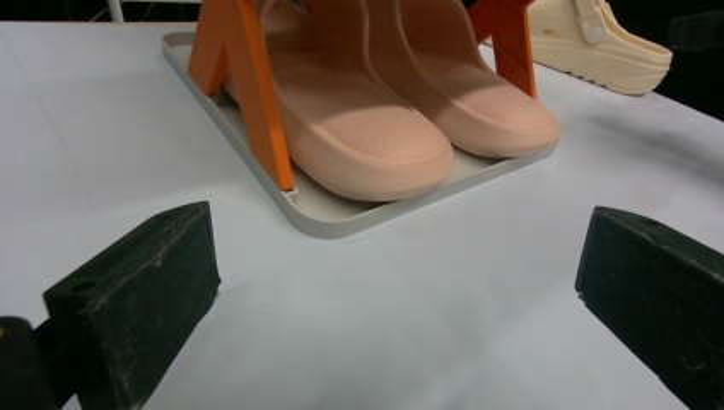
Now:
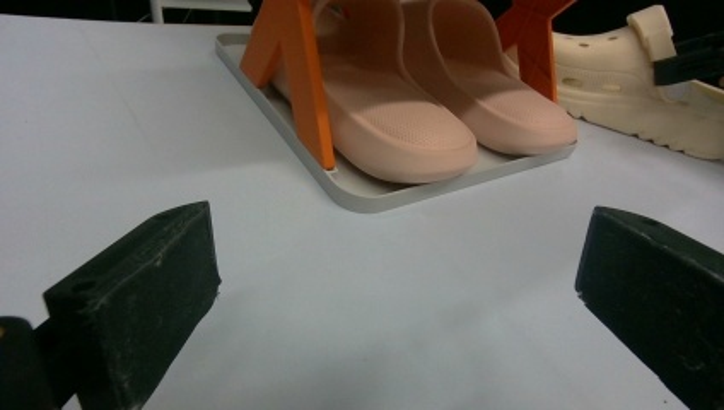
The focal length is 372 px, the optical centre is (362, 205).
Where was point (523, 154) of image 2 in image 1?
[503, 157]
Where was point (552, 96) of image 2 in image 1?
[531, 91]
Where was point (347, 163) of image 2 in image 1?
[310, 180]
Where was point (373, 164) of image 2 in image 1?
[337, 183]
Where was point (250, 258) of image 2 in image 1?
hidden
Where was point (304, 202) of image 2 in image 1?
[261, 230]
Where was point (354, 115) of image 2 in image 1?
[314, 127]
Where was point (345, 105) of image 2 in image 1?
[304, 114]
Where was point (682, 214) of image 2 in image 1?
[670, 212]
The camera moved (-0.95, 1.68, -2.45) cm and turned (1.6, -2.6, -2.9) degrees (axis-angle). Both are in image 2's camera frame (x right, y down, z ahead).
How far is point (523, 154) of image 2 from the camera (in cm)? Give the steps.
In image 1: (503, 157)
Lens distortion: small
Corrected for the turn = (503, 157) rotated by (-1.6, 2.6, 2.9) degrees = (524, 174)
Parallax in y = 174 - 154 = 20 px
Pixels from centre = 174 - 205 = -31 px
Depth = (focal length × move down - pixels from centre × move ahead) / parallax = (372 × 1.68 - (-31) × (-2.45)) / 20 = (624.96 - 75.95) / 20 = 549.01 / 20 = 27.5 cm
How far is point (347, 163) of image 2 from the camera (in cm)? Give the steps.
In image 1: (310, 180)
Lens distortion: small
Corrected for the turn = (310, 180) rotated by (-1.6, 2.6, 2.9) degrees = (328, 188)
Parallax in y = 188 - 163 = 25 px
Pixels from centre = 188 - 205 = -17 px
Depth = (focal length × move down - pixels from centre × move ahead) / parallax = (372 × 1.68 - (-17) × (-2.45)) / 25 = (624.96 - 41.65) / 25 = 583.31 / 25 = 23.3 cm
